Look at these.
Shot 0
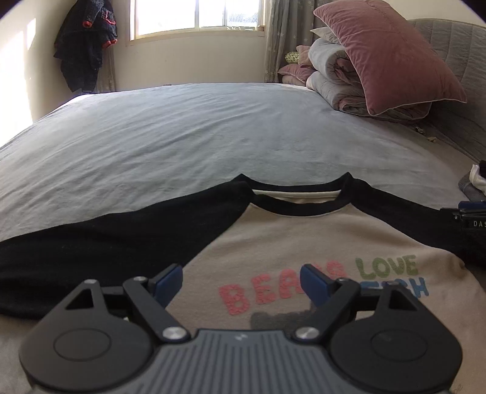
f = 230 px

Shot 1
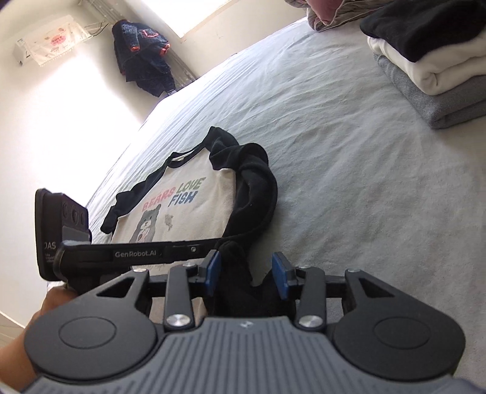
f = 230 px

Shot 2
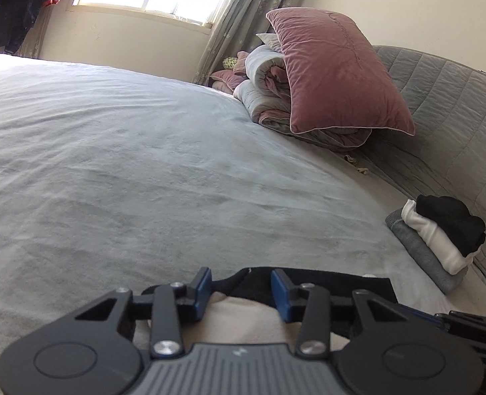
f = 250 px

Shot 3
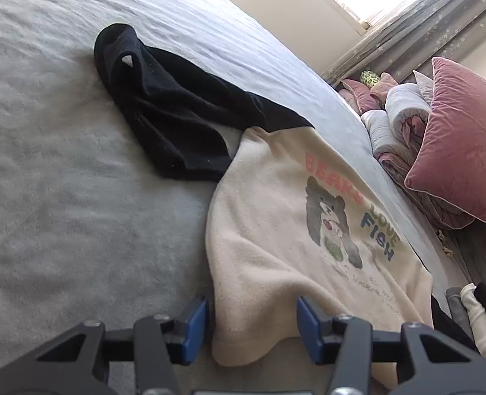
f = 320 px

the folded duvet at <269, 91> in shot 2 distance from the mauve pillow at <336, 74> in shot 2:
25cm
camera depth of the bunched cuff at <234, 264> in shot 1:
16cm
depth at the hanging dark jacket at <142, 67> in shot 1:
199cm
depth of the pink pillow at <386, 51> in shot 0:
47cm
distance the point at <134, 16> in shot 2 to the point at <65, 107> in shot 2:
197cm
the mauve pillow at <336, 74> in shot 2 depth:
62cm
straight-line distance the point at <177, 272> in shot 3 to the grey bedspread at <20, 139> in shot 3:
11cm
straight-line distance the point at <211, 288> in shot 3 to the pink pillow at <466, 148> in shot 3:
93cm
